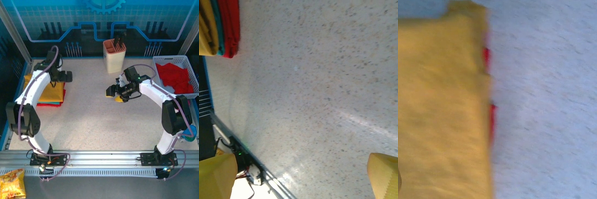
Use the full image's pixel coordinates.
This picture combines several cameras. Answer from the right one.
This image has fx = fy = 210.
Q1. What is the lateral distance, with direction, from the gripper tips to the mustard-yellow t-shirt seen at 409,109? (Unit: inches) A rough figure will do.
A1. About 3 in to the left, I think.

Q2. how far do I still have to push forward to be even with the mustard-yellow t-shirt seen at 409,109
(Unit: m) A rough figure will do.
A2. 0.08 m along the approach axis.

